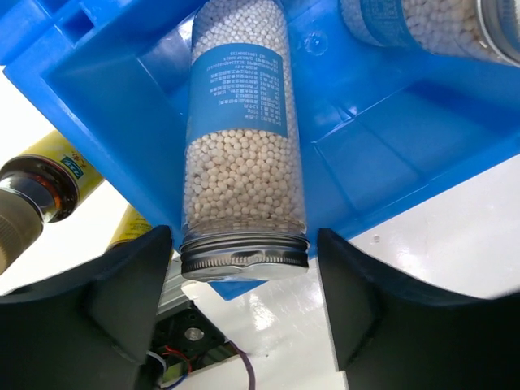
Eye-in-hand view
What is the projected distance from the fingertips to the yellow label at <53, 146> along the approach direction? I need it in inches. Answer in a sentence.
The approach-axis offset between the TCP and the yellow label at <53, 146> is 1.6 inches.
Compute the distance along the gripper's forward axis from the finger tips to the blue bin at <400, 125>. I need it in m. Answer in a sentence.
The remaining forward travel before the fingers are even with the blue bin at <400, 125> is 0.084 meters.
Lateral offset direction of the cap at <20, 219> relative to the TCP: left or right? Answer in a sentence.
Measured against the claw, the cap at <20, 219> lies left.
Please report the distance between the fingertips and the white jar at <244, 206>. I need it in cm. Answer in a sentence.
The white jar at <244, 206> is located 2.3 centimeters from the end effector's fingertips.
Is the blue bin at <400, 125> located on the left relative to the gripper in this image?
no
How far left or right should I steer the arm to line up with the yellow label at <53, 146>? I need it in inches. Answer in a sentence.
The left/right gap between the gripper fingers and the yellow label at <53, 146> measures 3.8 inches to the left.
